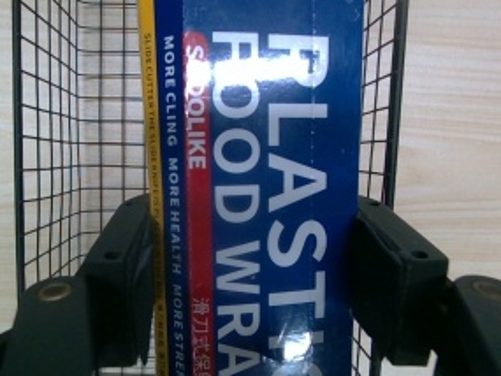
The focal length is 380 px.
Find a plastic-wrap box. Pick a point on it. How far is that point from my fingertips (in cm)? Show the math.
Where the fingertips would meet: at (245, 224), depth ≈ 11.4 cm
Plastic-wrap box: at (250, 50), depth ≈ 7.9 cm
Ahead = object depth − fingertip depth = 7.9 − 11.4 = -3.5 cm
Right of the fingertips ≈ -0.2 cm
Down from the fingertips ≈ -3.8 cm
Distance = √(ahead² + right² + down²) = √((-3.5)² + (-0.2)² + (-3.8)²) = 5.2 cm
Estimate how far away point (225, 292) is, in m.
0.084
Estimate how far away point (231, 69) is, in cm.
7.9
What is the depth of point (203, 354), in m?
0.085
